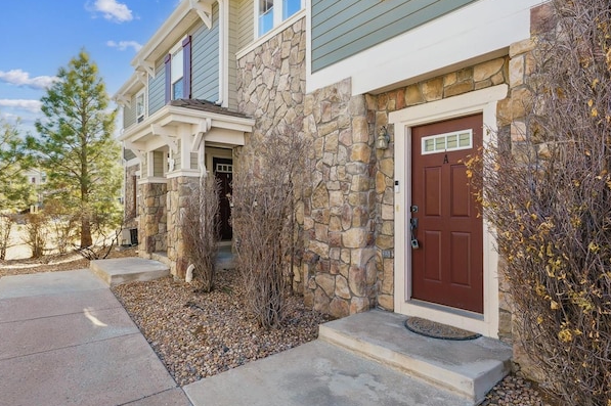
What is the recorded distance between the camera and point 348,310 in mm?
4235

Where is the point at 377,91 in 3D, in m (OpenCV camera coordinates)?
(0.85, -1.32, 4.16)

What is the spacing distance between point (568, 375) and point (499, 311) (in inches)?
48.3

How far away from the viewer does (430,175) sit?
3914 millimetres

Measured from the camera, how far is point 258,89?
671 cm

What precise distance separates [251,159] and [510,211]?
16.8 feet

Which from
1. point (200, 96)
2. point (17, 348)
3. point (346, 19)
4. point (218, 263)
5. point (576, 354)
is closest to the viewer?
point (576, 354)

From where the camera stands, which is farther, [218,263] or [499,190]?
[218,263]

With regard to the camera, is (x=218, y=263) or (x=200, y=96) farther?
(x=200, y=96)

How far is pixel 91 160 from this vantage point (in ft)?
36.4

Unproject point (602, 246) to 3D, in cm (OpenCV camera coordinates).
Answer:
(152, 23, 181)

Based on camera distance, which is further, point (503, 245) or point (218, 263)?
point (218, 263)

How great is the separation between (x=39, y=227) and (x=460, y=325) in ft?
33.9

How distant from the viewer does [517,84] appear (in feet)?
9.25

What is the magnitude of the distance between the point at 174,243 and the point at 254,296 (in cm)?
311

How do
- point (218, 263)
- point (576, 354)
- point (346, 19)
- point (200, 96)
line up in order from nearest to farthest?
1. point (576, 354)
2. point (346, 19)
3. point (218, 263)
4. point (200, 96)

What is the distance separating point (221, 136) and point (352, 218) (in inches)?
141

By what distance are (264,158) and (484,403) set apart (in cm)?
348

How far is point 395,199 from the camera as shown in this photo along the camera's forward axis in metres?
4.14

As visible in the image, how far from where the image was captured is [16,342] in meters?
3.71

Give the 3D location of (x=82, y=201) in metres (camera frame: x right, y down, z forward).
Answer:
(-6.63, -0.03, 10.45)

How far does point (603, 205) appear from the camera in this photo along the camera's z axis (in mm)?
1829

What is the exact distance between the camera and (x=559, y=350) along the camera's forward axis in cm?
201
